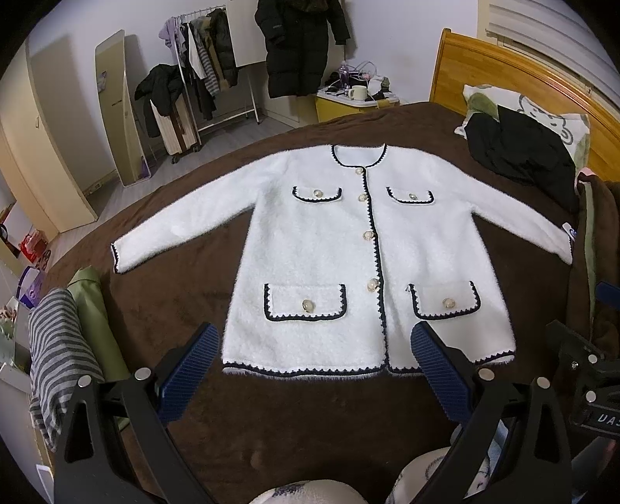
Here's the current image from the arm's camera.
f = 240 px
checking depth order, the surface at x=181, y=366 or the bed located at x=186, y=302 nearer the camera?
surface at x=181, y=366
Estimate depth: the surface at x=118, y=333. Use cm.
32
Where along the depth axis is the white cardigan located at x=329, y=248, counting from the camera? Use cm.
42
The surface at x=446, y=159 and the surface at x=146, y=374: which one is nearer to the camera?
surface at x=146, y=374
